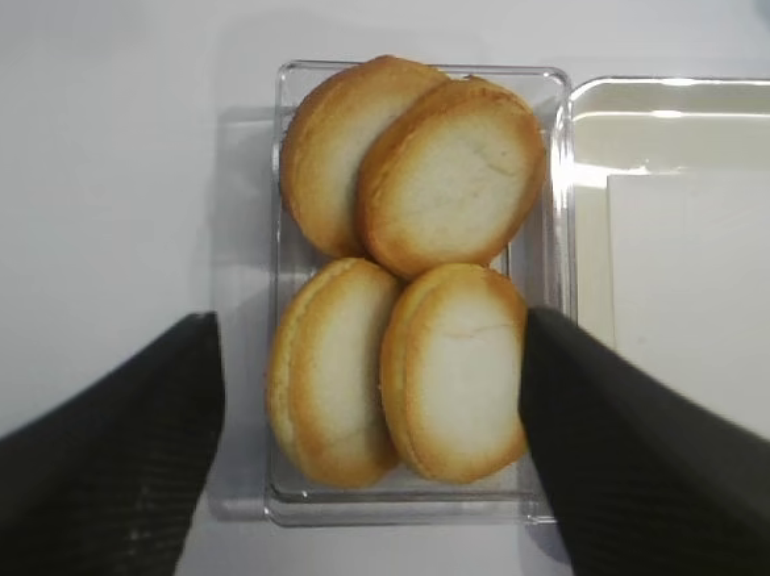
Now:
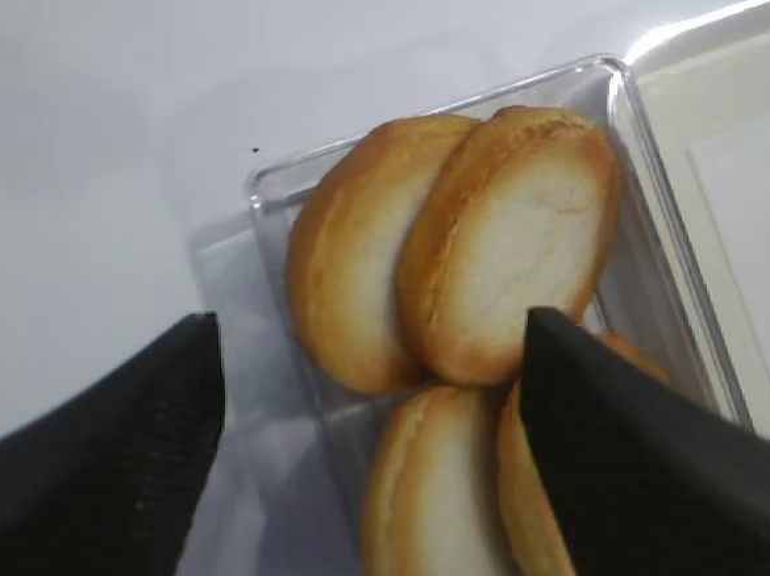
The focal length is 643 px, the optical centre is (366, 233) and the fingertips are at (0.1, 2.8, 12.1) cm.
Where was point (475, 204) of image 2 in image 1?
[431, 124]
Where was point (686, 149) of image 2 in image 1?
[603, 175]
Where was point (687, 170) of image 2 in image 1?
[603, 191]
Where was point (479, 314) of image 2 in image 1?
[412, 213]
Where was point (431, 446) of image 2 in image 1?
[348, 288]
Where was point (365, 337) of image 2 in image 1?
[328, 199]
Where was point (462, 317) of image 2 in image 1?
[398, 207]
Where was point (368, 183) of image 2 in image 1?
[362, 83]
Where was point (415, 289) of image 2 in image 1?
[371, 171]
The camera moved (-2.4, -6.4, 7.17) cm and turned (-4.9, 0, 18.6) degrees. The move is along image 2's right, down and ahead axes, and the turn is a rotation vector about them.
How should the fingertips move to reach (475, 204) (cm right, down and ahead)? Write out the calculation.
In image 1: (431, 124)
Lens distortion: small
Corrected for the turn = (431, 124) rotated by (4.9, 0, -18.6) degrees = (384, 52)
Shift in y = 52 - 204 = -152 px
Pixels from centre = 52 - 233 = -181 px
Depth = (focal length * move down - pixels from centre * move ahead) / shift = (643 * (-6.4) - (-181) * 7.17) / (-152) = (-4115.2 - (-1297.77)) / (-152) = -2817.43 / (-152) = 18.5 cm
Right of the camera = (x - centre x) * depth / focal length = (475 - 366) * 18.5 / 643 = 3.1 cm
Down from the camera = (y - centre y) * depth / focal length = (204 - 233) * 18.5 / 643 = -0.8 cm
From the fingertips = (right, down, depth) - fingertips = (3.1, -0.8, 18.5) - (0.1, 2.8, 12.1) = (3.0, -3.6, 6.4) cm
If I closed now, would that point be between the fingertips? no
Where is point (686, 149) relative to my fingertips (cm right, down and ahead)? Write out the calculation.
In image 1: (603, 175)
Lens distortion: small
Corrected for the turn = (603, 175) rotated by (4.9, 0, -18.6) degrees = (567, 46)
Shift in x = 567 - 686 = -119 px
Pixels from centre = 567 - 366 = 201 px
Depth = (focal length * move right - pixels from centre * move ahead) / shift = (643 * (-2.4) - 201 * 7.17) / (-119) = (-1543.2 - 1441.17) / (-119) = -2984.37 / (-119) = 25.1 cm
Right of the camera: about 12.3 cm
Down from the camera: about -3.2 cm
From the fingertips = (right, down, depth) - fingertips = (12.3, -3.2, 25.1) - (0.1, 2.8, 12.1) = (12.2, -6.0, 13.0) cm
If I closed now, would that point be between the fingertips? no
